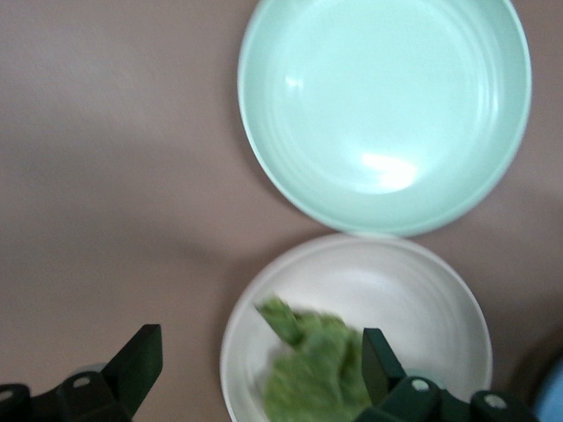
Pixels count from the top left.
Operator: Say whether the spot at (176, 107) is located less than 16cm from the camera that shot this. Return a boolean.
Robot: false
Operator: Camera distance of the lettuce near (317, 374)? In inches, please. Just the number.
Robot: 9.7
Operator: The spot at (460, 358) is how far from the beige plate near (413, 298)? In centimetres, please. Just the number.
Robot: 5.7
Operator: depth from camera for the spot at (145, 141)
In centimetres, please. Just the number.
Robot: 25.1
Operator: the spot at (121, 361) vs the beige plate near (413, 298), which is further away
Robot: beige plate near (413, 298)
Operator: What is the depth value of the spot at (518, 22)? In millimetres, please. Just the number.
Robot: 232
